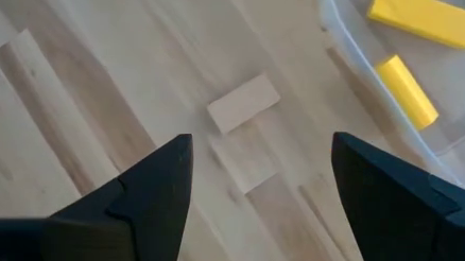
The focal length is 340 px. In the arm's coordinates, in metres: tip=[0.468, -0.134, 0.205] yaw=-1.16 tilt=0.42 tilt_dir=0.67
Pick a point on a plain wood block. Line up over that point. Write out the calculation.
Plain wood block: at (245, 103)
Going straight down, the gripper lands at: (269, 118)
Offset right in the image ≈ -0.020 m
Offset up in the image ≈ 0.013 m
Image right, in the arm's axes = (cos(yaw), sin(yaw)) = (cos(-1.16), sin(-1.16)) = (0.399, -0.917)
Image up, in the arm's axes = (-sin(yaw), cos(yaw)) = (0.917, 0.399)
Move = offset right × image right + offset up × image up = -0.020 × (0.399, -0.917) + 0.013 × (0.917, 0.399) = (0.004, 0.024) m
Goal = tip + move = (0.468, -0.134) + (0.004, 0.024) = (0.472, -0.110) m
Length of the move = √(0.004² + 0.024²) = 0.024 m
Lined up before the move (within 0.02 m)? 0.024 ≥ 0.02, so no
